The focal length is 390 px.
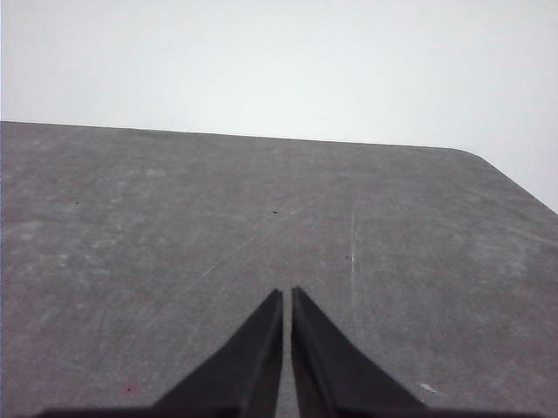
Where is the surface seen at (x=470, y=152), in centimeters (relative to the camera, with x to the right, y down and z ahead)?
(34.4, -10.3, 74.2)

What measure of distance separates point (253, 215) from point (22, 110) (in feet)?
1.674

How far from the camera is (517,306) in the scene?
1.148 ft

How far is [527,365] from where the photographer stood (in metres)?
0.290

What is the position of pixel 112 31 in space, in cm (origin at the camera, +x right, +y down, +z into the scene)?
(-27.9, -28.2, 63.3)

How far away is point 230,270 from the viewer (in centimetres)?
36.4

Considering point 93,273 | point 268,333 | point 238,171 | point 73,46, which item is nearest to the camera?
point 268,333

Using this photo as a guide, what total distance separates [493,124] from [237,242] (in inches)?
22.01

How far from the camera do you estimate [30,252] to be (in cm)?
36.5

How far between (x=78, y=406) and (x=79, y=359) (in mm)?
37

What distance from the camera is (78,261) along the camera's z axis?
0.358 metres

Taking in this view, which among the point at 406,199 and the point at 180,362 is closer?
the point at 180,362

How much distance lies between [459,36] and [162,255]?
583 mm

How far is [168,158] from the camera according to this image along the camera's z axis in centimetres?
60.0

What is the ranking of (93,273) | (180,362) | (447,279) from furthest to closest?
(447,279) → (93,273) → (180,362)

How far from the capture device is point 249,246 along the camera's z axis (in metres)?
0.403

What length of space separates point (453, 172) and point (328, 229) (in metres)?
0.309

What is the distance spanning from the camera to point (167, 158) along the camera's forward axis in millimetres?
599

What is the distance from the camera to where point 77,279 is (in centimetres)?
33.6

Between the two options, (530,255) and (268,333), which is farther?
(530,255)

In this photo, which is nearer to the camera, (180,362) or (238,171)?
(180,362)

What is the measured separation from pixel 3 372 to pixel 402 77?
2.155 ft

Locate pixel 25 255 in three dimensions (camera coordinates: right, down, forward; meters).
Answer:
(-0.237, 0.043, 0.360)
